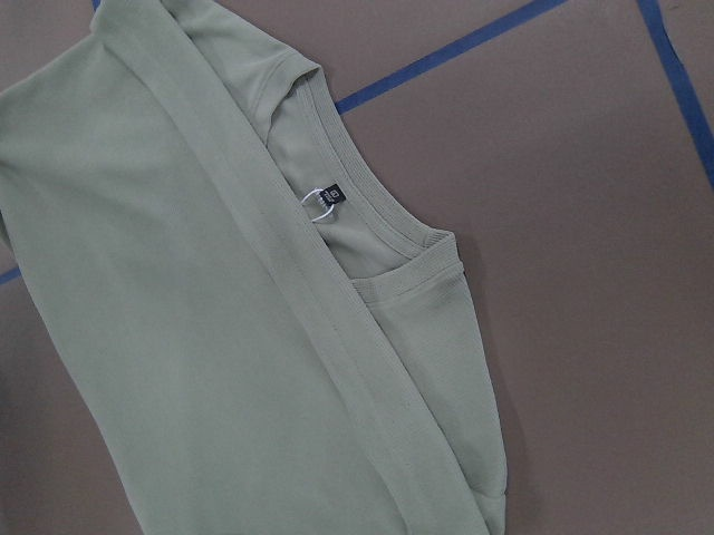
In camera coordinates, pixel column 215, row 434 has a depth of 41.4 cm.
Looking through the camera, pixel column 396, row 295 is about 35.8 cm away.
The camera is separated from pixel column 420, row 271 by 35.0 cm.
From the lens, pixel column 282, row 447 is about 39.2 cm away.
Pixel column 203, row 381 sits 42.0 cm from the camera.
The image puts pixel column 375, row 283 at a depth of 36.4 cm.
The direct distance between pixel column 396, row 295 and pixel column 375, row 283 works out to 1.8 cm.
